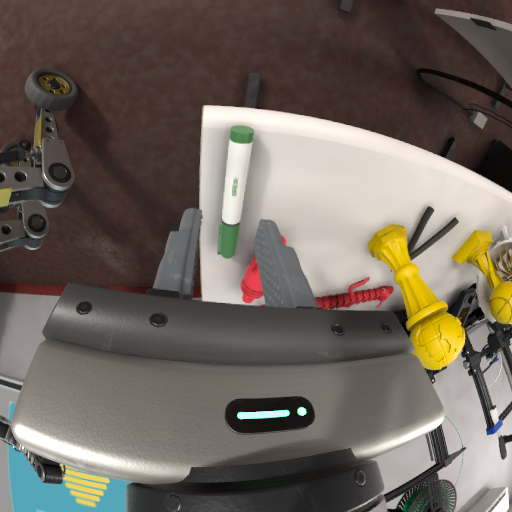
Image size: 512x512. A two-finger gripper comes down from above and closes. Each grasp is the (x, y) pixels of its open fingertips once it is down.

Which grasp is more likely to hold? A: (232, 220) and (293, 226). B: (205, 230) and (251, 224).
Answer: B

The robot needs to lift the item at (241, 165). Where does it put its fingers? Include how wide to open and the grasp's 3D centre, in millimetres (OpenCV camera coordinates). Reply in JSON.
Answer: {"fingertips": [[210, 197], [253, 198]], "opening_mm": 39, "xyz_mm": [-21, -51, 210]}

